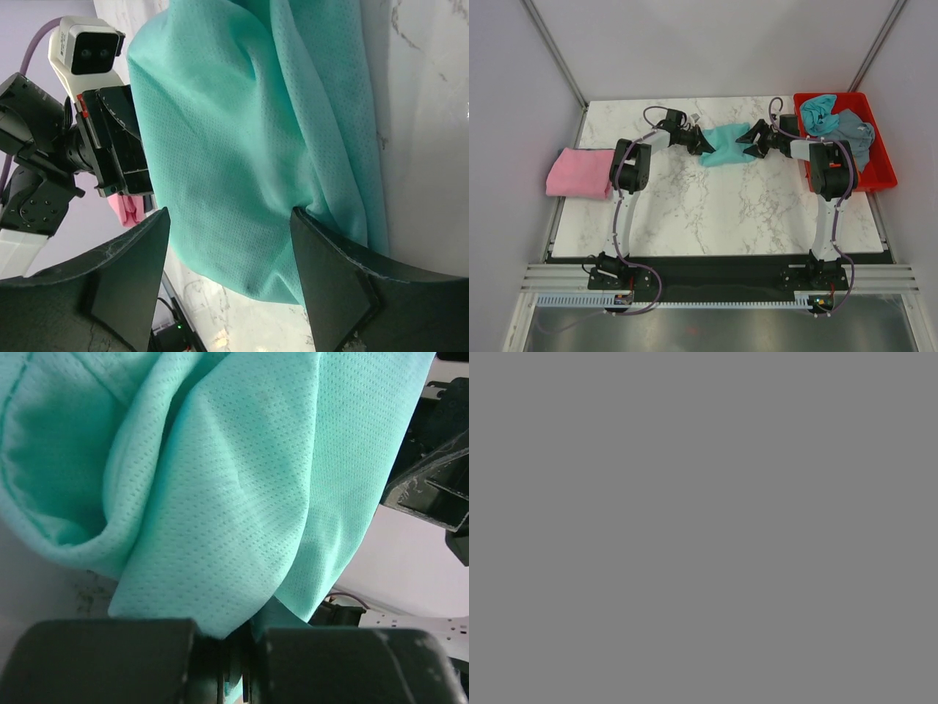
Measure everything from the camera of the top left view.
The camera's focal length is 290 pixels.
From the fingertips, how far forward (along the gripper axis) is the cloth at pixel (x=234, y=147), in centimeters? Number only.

2.9

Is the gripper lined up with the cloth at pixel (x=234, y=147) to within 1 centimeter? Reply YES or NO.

NO

